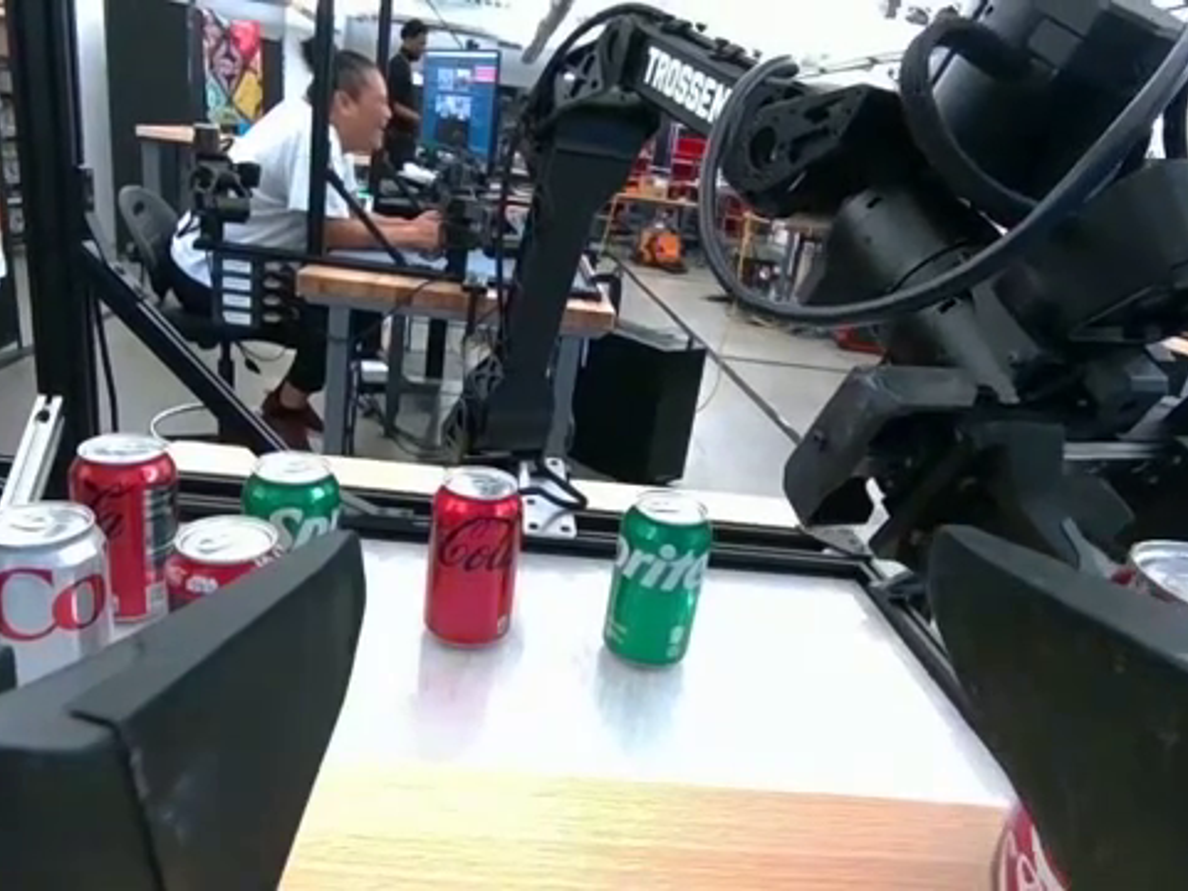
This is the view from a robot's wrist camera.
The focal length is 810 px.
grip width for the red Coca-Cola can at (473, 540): 2.4 inches
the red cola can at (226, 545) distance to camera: 17.9 inches
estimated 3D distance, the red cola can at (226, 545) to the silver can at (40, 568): 3.6 inches
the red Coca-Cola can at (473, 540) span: 5.2 inches
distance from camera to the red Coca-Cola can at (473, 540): 22.3 inches
